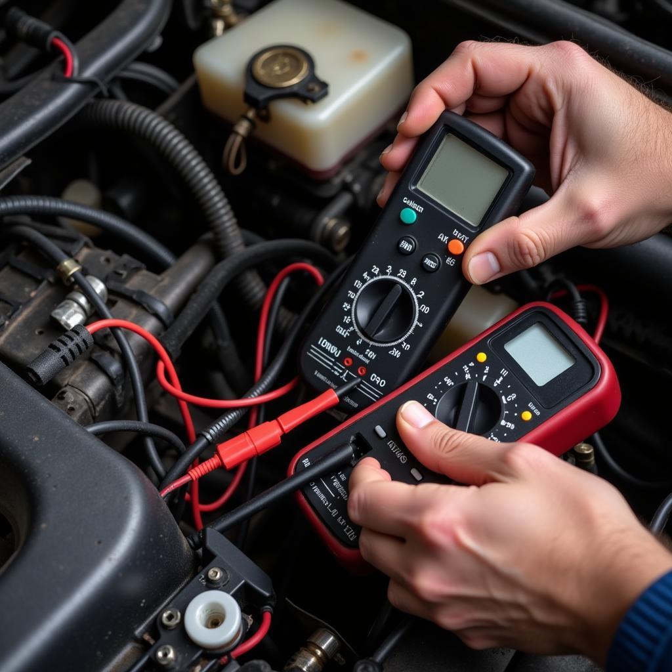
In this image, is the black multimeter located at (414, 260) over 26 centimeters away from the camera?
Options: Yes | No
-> Yes
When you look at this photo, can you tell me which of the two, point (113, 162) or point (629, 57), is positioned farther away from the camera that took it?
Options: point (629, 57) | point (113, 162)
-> point (113, 162)
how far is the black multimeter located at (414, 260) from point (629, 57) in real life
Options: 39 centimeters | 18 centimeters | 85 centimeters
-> 18 centimeters
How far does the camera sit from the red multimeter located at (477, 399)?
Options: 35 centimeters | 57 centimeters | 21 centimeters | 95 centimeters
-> 57 centimeters
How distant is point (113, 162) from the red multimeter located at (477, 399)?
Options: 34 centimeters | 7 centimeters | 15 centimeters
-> 34 centimeters
